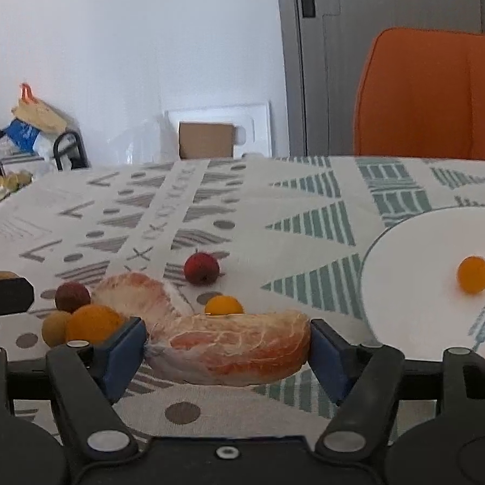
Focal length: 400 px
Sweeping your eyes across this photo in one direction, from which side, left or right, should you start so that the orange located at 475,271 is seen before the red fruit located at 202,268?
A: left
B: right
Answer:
B: right
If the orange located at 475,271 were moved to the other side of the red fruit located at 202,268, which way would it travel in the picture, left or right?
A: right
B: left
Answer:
B: left
